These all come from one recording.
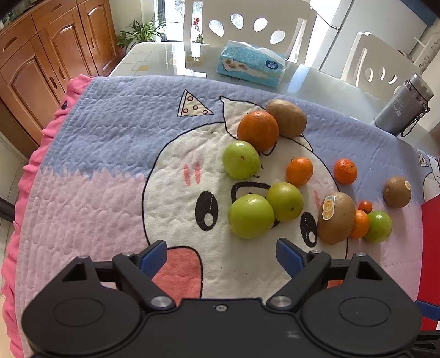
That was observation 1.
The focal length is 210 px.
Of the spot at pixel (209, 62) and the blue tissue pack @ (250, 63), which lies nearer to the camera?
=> the blue tissue pack @ (250, 63)
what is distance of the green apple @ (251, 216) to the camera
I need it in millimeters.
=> 209mm
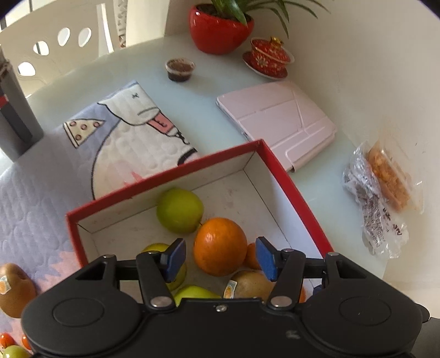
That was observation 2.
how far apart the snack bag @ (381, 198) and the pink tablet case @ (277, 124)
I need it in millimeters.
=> 234mm
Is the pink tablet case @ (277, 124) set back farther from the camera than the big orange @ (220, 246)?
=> yes
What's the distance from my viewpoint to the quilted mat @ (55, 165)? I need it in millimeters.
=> 202mm
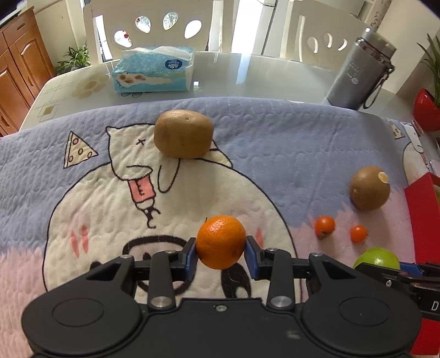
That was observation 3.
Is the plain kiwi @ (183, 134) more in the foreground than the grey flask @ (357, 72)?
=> yes
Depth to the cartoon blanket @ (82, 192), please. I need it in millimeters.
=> 197mm
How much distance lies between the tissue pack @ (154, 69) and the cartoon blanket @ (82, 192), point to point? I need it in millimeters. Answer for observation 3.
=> 214mm
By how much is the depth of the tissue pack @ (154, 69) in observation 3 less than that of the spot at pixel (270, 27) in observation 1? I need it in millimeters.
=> 158mm
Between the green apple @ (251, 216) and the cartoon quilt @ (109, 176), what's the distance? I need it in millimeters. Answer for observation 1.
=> 187mm
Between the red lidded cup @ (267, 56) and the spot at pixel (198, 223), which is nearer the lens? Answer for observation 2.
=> the spot at pixel (198, 223)
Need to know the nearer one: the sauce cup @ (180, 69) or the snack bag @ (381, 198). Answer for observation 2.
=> the snack bag
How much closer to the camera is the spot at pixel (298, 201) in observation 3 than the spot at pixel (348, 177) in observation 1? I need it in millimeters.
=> 38mm
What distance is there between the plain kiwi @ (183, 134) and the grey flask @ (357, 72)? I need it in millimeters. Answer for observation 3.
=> 327mm
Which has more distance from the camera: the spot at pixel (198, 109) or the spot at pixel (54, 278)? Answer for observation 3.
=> the spot at pixel (198, 109)
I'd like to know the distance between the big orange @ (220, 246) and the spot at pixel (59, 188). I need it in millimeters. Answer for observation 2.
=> 207mm
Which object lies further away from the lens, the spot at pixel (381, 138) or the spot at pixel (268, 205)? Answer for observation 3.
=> the spot at pixel (381, 138)
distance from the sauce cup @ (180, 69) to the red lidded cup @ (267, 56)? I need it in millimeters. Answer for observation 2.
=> 189mm
